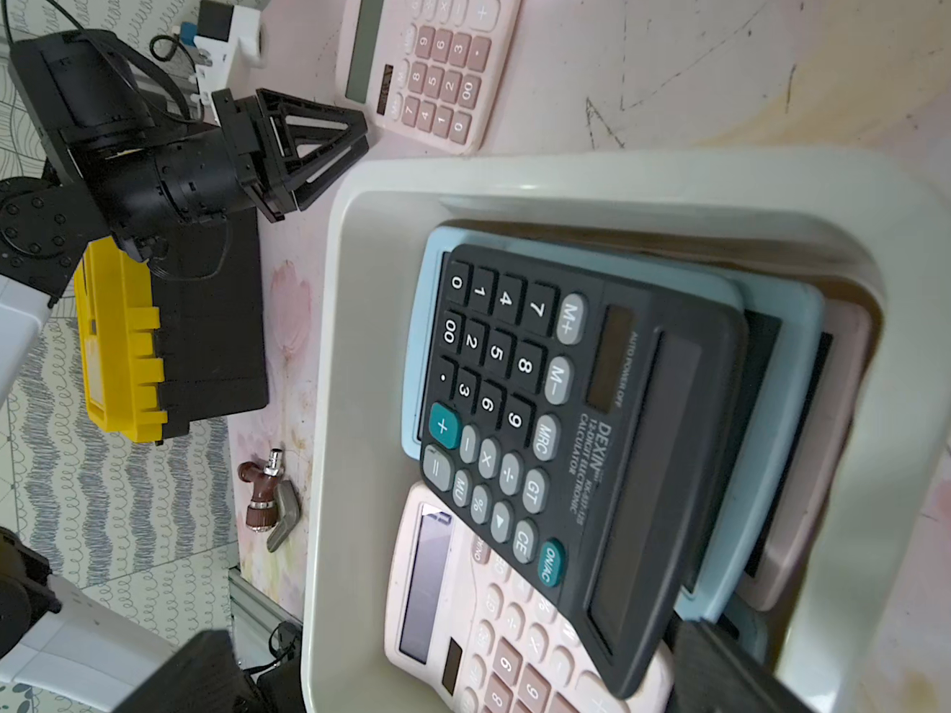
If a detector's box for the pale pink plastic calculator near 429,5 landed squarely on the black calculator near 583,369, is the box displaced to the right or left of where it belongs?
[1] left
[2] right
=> [2]
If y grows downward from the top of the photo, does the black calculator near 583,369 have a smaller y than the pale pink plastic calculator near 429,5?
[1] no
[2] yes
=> [1]
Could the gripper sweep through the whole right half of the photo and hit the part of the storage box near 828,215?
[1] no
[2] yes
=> [2]
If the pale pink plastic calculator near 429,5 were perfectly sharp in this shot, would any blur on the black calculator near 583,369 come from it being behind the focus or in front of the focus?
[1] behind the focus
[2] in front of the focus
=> [2]
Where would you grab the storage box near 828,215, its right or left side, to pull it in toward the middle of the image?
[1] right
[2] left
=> [2]
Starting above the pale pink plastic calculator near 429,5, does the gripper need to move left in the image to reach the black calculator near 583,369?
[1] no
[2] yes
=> [1]
